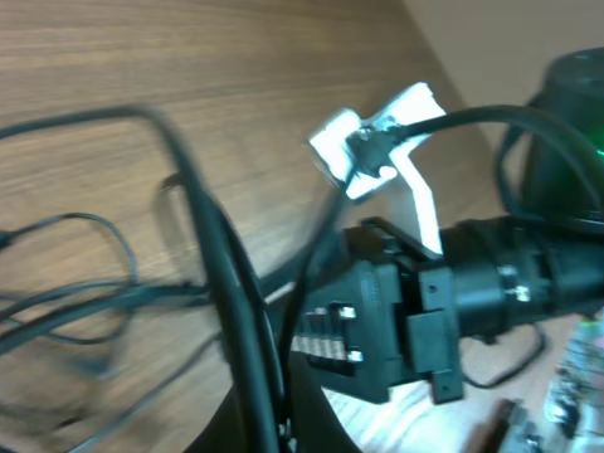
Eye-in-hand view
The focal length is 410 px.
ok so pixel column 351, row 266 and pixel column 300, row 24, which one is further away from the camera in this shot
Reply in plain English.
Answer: Looks like pixel column 300, row 24.
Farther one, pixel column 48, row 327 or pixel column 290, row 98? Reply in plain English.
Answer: Pixel column 290, row 98, I'd say.
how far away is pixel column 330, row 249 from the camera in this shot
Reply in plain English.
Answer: Roughly 22.1 centimeters from the viewpoint.
